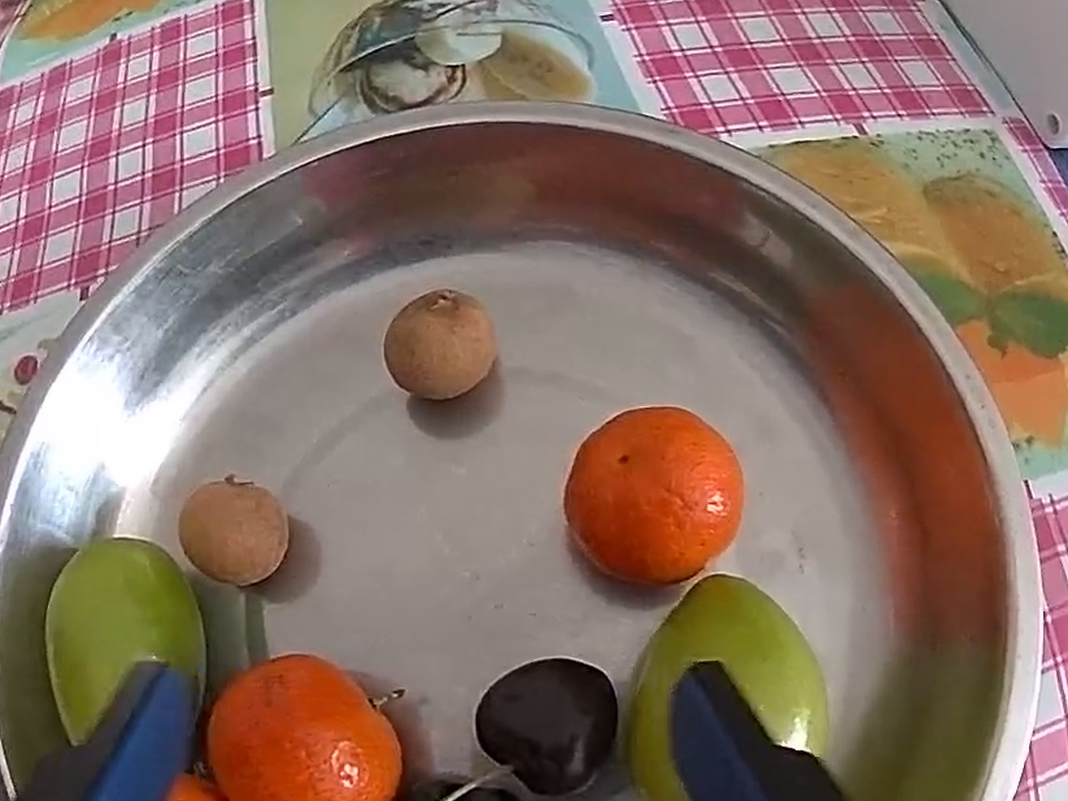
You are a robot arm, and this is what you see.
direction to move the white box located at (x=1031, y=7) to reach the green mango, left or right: left
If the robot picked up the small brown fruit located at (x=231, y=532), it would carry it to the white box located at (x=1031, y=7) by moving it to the right in the frame.
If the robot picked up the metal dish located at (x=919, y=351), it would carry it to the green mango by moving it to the left in the frame.
